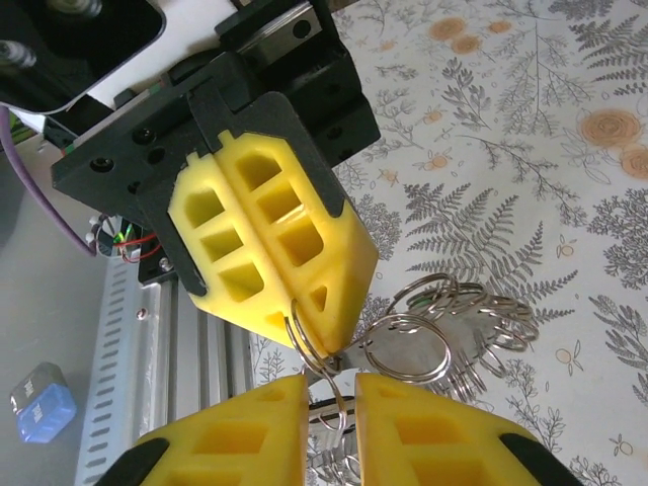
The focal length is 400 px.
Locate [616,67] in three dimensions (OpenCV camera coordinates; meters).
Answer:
(0.246, -0.149, 0.333)

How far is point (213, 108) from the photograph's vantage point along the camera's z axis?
11.0 cm

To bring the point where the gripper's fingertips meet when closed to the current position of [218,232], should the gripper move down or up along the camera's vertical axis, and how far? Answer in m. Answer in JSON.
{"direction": "up", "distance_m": 0.038}

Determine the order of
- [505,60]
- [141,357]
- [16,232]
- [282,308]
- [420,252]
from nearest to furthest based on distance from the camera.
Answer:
[282,308], [420,252], [141,357], [505,60], [16,232]

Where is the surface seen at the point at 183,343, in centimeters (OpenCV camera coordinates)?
(-12.1, 8.6, 33.4)

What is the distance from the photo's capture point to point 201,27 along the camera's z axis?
4.48 inches

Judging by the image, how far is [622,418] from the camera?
0.21 metres

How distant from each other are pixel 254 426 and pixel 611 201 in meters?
0.30

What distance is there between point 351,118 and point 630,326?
214 mm

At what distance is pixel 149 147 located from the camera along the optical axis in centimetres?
12.0

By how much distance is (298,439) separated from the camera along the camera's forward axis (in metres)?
0.07

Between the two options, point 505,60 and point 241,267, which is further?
point 505,60

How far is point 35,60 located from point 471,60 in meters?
0.40

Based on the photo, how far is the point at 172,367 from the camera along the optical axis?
0.33 meters

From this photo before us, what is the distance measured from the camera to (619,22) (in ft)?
1.17

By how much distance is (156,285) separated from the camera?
378mm

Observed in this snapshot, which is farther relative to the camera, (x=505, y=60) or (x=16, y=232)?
(x=16, y=232)

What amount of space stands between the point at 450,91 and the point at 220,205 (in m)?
0.34

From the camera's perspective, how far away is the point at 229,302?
0.348 feet

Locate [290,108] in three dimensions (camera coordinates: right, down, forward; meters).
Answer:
(-0.010, -0.036, 0.107)

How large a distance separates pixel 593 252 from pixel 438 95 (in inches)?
8.18

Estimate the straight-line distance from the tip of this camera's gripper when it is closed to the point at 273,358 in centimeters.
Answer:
21.6

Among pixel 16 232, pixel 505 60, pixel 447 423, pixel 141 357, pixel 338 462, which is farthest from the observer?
pixel 16 232

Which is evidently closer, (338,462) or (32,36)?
(32,36)

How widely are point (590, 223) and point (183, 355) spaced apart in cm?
32.5

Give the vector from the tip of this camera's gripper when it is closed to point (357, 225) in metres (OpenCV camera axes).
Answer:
(0.007, -0.040, 0.011)

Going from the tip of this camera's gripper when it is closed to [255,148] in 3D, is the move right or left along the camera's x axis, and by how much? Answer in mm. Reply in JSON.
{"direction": "left", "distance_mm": 20}
